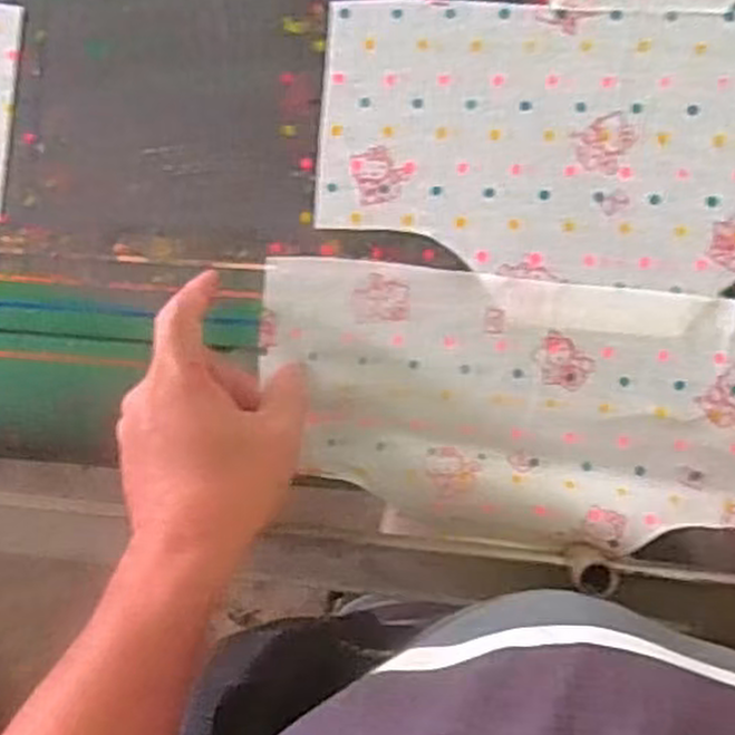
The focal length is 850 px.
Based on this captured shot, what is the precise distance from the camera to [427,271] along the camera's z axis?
19.62 inches

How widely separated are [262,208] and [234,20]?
10.9cm

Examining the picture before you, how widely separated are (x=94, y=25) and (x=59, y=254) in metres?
0.14

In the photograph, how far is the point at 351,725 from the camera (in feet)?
1.06

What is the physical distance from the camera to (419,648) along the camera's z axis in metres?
0.37

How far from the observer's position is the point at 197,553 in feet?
1.28

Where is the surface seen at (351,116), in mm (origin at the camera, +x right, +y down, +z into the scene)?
(-12, -137, 508)

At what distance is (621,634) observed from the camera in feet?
1.23

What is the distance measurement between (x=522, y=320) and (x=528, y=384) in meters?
0.04

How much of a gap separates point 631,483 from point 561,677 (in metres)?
0.18

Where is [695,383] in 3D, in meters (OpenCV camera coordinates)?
(0.176, 0.013, 0.488)

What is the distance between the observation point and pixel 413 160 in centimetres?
50.4

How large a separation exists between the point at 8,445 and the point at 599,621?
364 mm

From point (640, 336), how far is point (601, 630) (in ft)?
0.59

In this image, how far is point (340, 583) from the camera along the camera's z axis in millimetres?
489

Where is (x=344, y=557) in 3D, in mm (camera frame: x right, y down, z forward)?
(-16, 116, 495)

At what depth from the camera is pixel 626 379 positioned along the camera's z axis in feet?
1.60

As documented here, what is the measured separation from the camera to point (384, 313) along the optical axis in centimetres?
49.7
